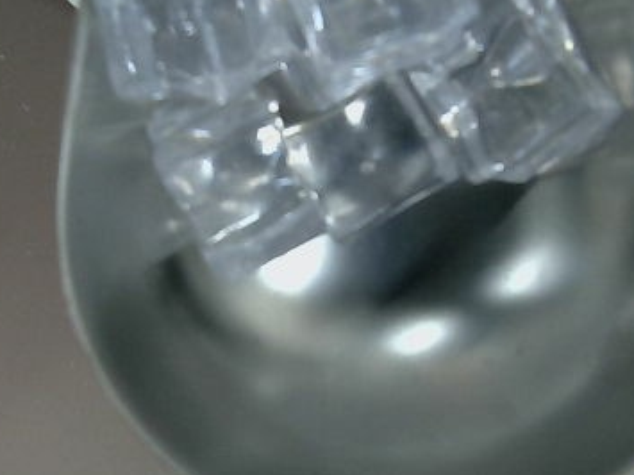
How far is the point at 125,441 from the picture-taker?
1.252 feet

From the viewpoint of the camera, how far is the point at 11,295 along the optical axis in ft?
1.142

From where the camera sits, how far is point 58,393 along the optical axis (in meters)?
0.370

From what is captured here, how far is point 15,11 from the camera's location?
29.4cm

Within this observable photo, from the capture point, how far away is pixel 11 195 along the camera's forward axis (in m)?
0.327

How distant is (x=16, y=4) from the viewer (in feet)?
0.963

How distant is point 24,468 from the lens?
0.392m
